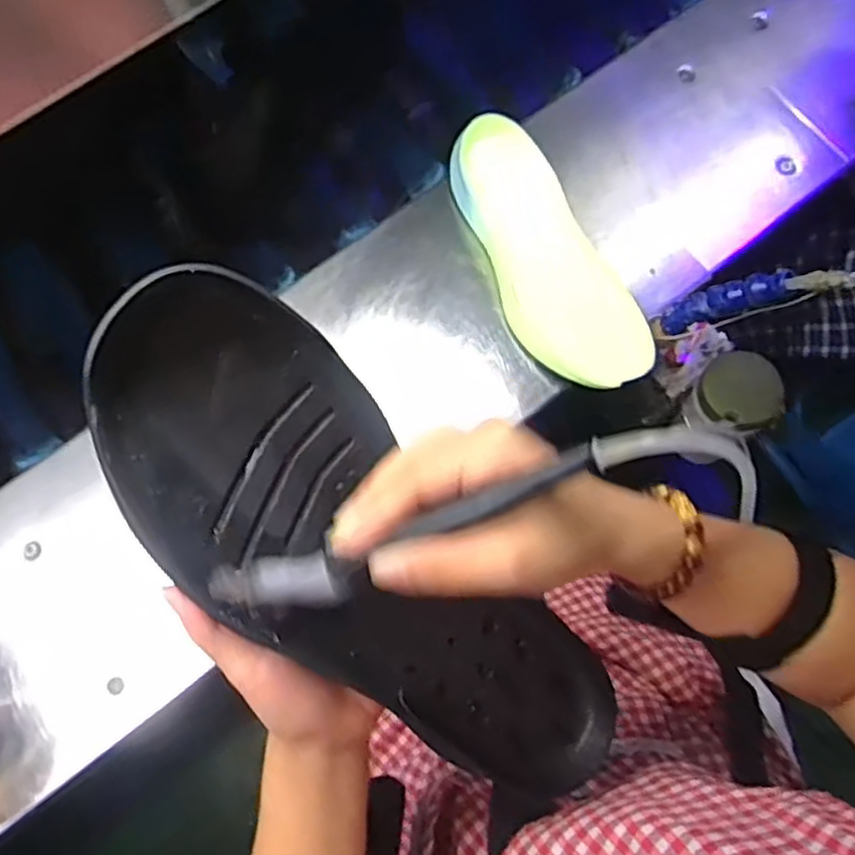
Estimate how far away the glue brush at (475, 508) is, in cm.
29.9
